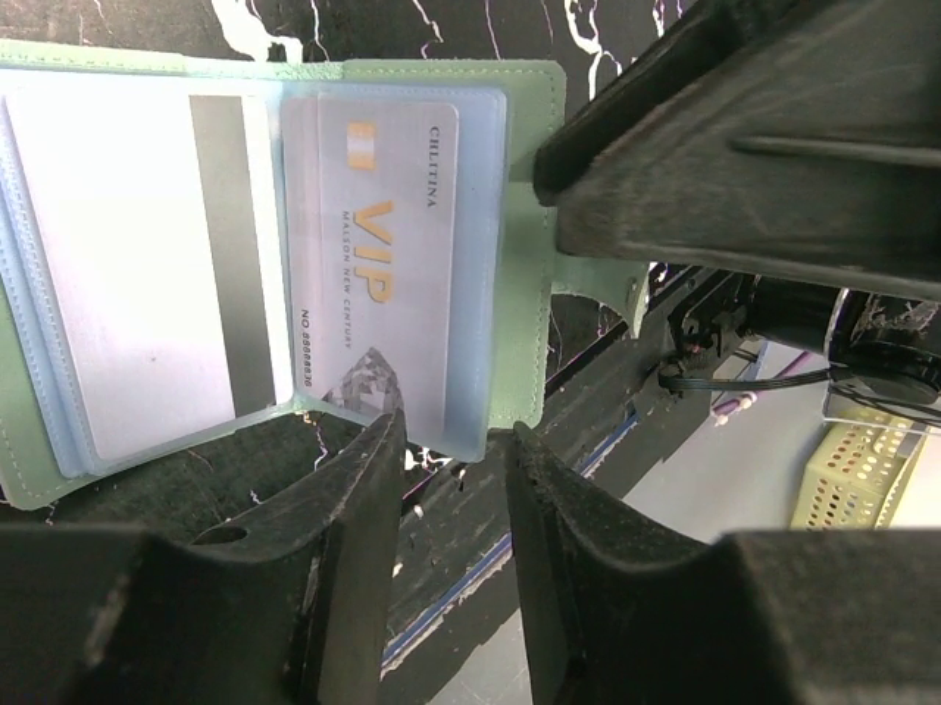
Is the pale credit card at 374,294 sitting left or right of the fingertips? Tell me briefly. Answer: My answer: left.
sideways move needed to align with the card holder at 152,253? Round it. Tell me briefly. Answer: 7 cm left, more or less.
